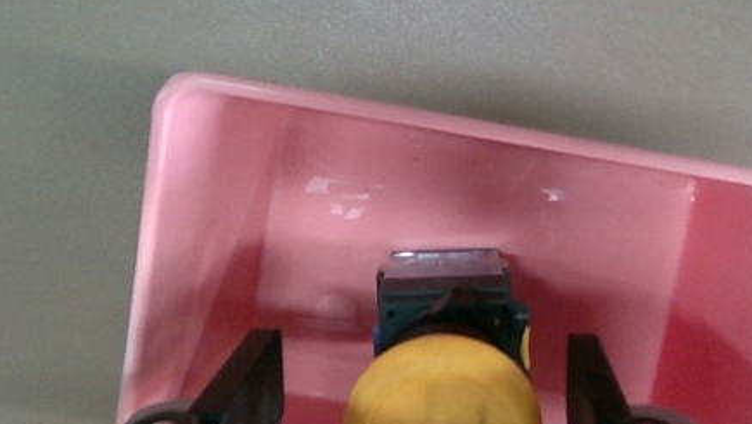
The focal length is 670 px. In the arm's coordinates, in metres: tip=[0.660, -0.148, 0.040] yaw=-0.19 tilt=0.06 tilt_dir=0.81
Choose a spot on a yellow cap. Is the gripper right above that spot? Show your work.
Yellow cap: at (443, 416)
Spot straight below the gripper: (428, 364)
Offset right in the picture: about 0.004 m
Offset up in the picture: about 0.006 m (measured parallel to the ground, though from here the point appears below the landing spot)
Picture right, in the arm's axes = (cos(yaw), sin(yaw)) = (cos(-0.19), sin(-0.19)) = (0.982, -0.189)
Picture up, in the arm's axes = (-sin(yaw), cos(yaw)) = (0.189, 0.982)
Move = offset right * picture right + offset up * picture up = 0.004 * (0.982, -0.189) + 0.006 * (0.189, 0.982) = (0.005, 0.005) m
Goal = tip + move = (0.660, -0.148) + (0.005, 0.005) = (0.665, -0.143) m
Distance to move = sqrt(0.005^2 + 0.005^2) = 0.007 m
Lined up (within 0.02 m)? 0.007 < 0.02, so yes
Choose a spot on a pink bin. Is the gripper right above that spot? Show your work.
Pink bin: at (707, 272)
Spot straight below the gripper: (428, 364)
Offset right in the picture: about 0.079 m
Offset up in the picture: about 0.013 m
Picture right, in the arm's axes = (cos(yaw), sin(yaw)) = (cos(-0.19), sin(-0.19)) = (0.982, -0.189)
Picture up, in the arm's axes = (-sin(yaw), cos(yaw)) = (0.189, 0.982)
Move = offset right * picture right + offset up * picture up = 0.079 * (0.982, -0.189) + 0.013 * (0.189, 0.982) = (0.080, -0.002) m
Goal = tip + move = (0.660, -0.148) + (0.080, -0.002) = (0.740, -0.150) m
Distance to move = sqrt(0.080^2 + (-0.002)^2) = 0.080 m
Lined up (within 0.02 m)? 0.080 >= 0.02, so no
